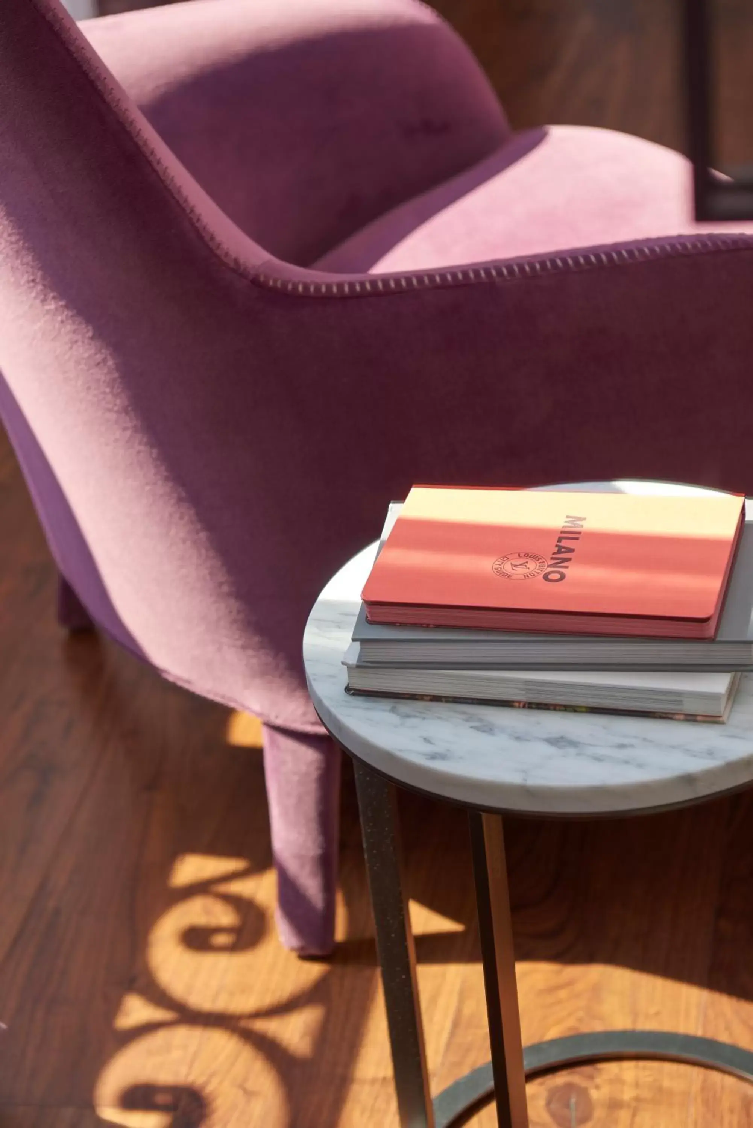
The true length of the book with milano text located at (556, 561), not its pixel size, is 7.3 inches.
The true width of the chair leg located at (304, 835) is 1.8 inches.
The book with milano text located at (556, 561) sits 44.7 inches from the camera.
